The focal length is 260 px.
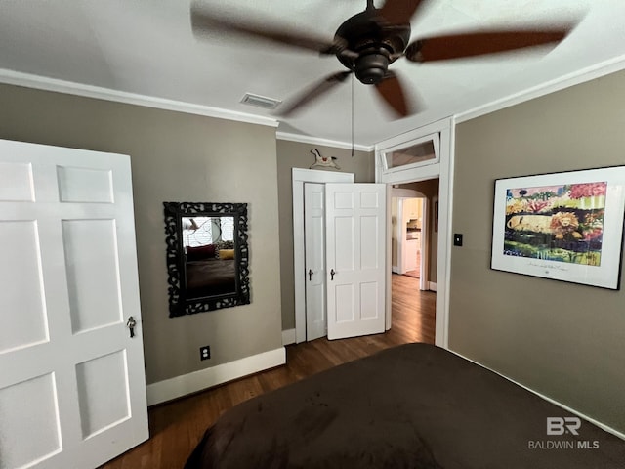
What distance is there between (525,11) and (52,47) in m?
2.41

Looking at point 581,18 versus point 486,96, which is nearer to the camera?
point 581,18

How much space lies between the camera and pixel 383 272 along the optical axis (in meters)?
3.38

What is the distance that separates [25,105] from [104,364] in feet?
5.78

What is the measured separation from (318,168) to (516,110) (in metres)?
1.93

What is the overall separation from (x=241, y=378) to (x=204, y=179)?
6.28 feet

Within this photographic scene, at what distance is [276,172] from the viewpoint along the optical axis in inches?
104

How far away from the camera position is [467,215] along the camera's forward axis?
2.42 metres

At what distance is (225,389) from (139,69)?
2580 mm

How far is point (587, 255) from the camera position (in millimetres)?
1719

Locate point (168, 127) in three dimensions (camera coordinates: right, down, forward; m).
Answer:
(-1.18, -0.87, 2.08)

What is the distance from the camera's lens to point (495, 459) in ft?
3.20

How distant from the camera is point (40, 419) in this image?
1.43 m

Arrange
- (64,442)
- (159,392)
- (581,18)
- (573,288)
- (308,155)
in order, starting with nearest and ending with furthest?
1. (581,18)
2. (64,442)
3. (573,288)
4. (159,392)
5. (308,155)

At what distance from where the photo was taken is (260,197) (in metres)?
2.48

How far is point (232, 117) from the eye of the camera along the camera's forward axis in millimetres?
2309

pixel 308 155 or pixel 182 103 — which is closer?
pixel 182 103

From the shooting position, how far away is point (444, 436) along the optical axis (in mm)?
1078

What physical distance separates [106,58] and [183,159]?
0.78 m

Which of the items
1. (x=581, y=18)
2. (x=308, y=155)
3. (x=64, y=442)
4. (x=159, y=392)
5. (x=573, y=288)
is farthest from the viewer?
(x=308, y=155)

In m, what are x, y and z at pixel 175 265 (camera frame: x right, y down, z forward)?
(-1.15, 0.26, 2.14)

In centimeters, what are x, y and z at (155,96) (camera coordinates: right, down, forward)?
(-122, -107, 198)

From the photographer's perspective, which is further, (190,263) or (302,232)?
(302,232)
